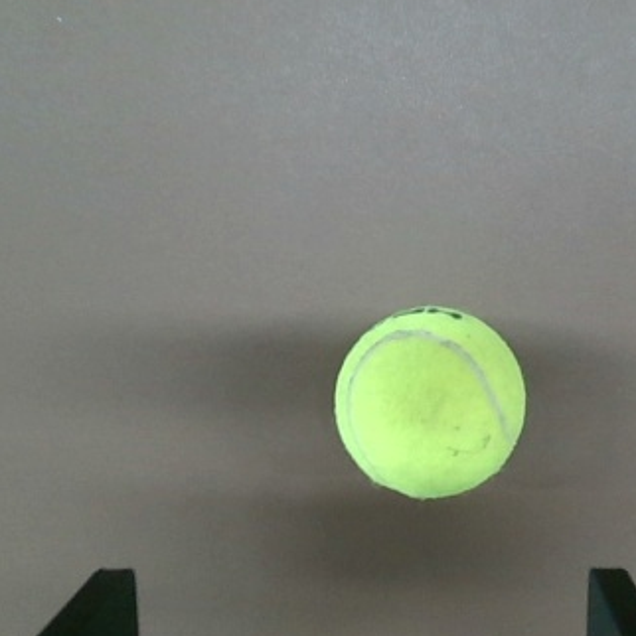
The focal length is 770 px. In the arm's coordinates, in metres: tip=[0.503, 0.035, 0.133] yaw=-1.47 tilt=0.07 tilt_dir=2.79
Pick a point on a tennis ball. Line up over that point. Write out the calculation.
Tennis ball: at (431, 388)
Going straight down, the gripper lands at: (388, 447)
Gap right in the image ≈ 0.014 m
Gap up in the image ≈ 0.020 m
Image right, in the arm's axes = (cos(yaw), sin(yaw)) = (cos(-1.47), sin(-1.47)) = (0.101, -0.995)
Image up, in the arm's axes = (-sin(yaw), cos(yaw)) = (0.995, 0.101)
Move = gap right * image right + gap up * image up = 0.014 * (0.101, -0.995) + 0.020 * (0.995, 0.101) = (0.021, -0.012) m
Target = tip + move = (0.503, 0.035) + (0.021, -0.012) = (0.524, 0.023) m
Length of the move = sqrt(0.021^2 + (-0.012)^2) = 0.024 m
Lined up already (within 0.02 m)? 0.024 >= 0.02, so no
